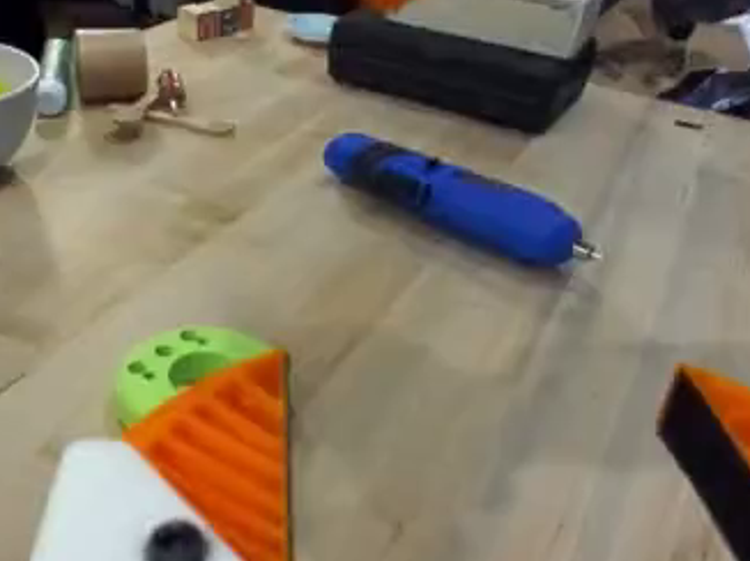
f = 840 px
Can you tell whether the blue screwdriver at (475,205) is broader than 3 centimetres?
Yes.
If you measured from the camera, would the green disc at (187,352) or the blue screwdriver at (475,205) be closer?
The green disc is closer to the camera.
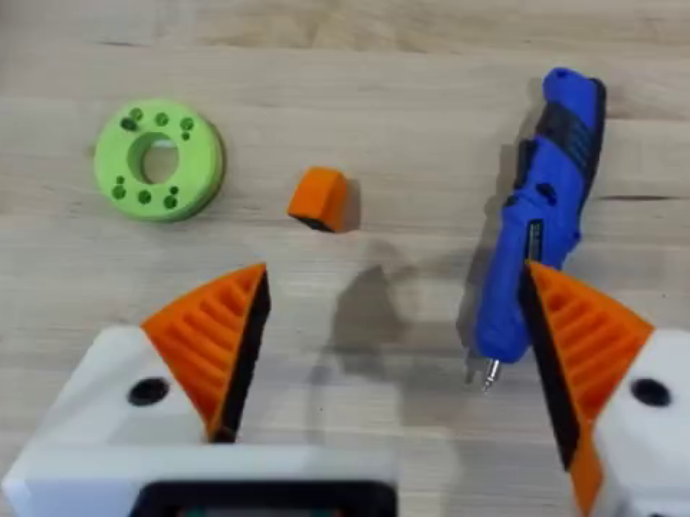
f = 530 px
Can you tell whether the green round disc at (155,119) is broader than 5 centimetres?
Yes.
